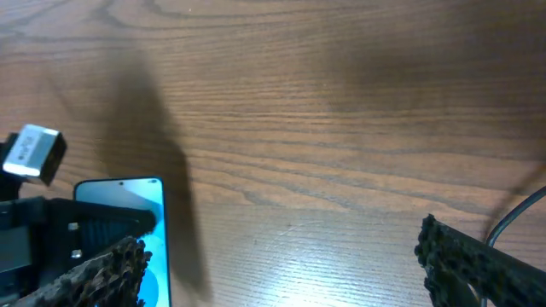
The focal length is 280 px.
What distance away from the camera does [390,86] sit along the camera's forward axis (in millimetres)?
246

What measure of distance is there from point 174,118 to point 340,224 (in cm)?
21.6

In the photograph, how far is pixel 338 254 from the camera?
0.799 ft

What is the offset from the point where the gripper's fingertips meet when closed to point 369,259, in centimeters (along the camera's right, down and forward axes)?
(8.5, 5.7, 14.0)

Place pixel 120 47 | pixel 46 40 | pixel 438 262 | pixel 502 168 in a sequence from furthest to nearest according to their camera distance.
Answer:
pixel 46 40 > pixel 120 47 > pixel 502 168 > pixel 438 262

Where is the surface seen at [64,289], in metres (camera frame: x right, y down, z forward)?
(-0.048, 0.032, 0.063)

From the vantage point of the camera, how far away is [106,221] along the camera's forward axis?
22.2 cm

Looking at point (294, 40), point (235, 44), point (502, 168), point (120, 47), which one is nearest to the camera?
point (502, 168)

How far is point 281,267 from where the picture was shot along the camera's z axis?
0.849 feet

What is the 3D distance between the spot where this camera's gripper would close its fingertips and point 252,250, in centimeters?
18.7

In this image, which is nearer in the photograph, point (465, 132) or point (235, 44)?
point (465, 132)

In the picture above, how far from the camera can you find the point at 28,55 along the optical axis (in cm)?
43.3

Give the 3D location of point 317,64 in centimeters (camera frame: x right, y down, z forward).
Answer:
(4.7, -8.6, 27.2)

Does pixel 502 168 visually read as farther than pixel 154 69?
No

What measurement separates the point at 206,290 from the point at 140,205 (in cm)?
11.2

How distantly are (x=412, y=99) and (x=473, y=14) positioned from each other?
0.279 ft

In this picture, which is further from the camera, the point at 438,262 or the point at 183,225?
the point at 183,225

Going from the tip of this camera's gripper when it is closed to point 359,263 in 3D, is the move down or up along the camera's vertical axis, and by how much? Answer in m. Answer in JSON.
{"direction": "down", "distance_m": 0.061}

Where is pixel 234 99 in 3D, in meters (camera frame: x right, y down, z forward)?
(-0.039, -0.057, 0.298)

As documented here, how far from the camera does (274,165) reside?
0.897ft

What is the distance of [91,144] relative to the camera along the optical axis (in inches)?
14.24

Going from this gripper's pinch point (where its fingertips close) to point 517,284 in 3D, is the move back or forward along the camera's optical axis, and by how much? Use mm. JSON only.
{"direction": "back", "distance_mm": 35}

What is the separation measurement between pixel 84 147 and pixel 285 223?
0.292 m

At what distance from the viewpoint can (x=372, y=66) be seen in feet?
0.833

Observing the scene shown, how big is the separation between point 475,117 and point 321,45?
14.8 cm

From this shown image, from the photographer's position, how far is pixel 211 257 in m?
0.284

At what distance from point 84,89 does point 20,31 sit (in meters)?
0.198
